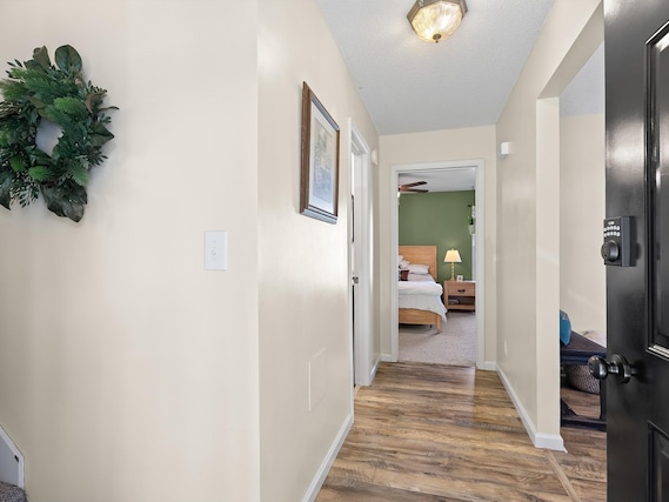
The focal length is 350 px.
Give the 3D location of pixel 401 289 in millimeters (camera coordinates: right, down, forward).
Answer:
(932, 539, 4865)

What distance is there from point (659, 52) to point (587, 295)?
3.07m

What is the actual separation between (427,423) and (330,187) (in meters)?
1.70

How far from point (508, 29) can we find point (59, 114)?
2.18 m

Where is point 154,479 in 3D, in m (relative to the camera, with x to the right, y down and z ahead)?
(-0.66, 0.84, 1.30)

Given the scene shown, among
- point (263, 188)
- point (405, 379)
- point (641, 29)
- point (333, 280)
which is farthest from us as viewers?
point (405, 379)

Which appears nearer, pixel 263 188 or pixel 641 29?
pixel 641 29

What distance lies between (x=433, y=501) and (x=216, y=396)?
118 cm

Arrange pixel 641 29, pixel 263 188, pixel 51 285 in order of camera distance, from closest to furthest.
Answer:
pixel 641 29 < pixel 263 188 < pixel 51 285

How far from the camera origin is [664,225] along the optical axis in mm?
668

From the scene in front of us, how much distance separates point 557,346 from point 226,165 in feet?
6.73

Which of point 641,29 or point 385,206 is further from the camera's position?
point 385,206

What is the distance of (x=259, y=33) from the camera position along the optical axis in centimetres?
116

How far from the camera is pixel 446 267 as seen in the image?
7090 millimetres

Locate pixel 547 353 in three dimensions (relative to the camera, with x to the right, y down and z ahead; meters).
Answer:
(1.25, 0.60, 2.04)

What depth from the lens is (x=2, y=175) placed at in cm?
135

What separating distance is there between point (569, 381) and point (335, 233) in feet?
7.38

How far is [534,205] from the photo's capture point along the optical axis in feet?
6.90

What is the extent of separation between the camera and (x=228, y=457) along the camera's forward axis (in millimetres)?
1202

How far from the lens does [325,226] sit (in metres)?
1.86

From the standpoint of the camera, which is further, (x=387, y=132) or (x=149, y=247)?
(x=387, y=132)

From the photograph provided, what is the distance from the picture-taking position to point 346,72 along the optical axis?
234cm

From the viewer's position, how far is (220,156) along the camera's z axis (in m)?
1.19
